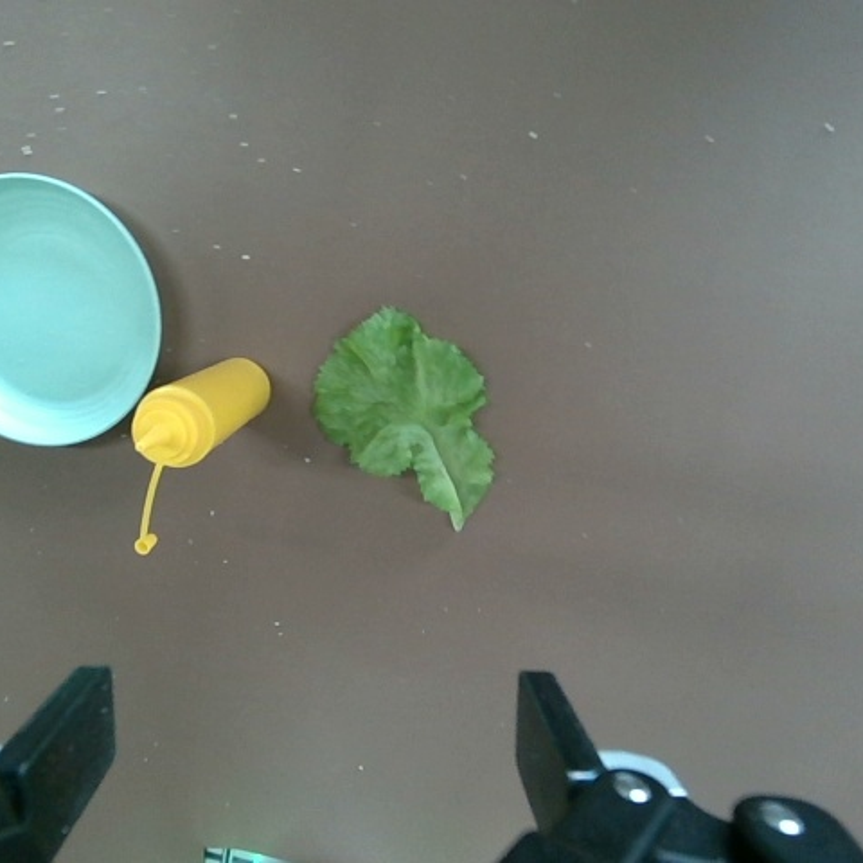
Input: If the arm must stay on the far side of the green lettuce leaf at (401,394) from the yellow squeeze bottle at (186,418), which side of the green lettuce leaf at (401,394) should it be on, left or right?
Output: Right.
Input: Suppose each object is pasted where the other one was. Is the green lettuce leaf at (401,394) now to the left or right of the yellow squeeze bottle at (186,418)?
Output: Left.
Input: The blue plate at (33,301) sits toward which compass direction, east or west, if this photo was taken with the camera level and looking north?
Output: West.
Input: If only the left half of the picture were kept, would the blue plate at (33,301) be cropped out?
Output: No.
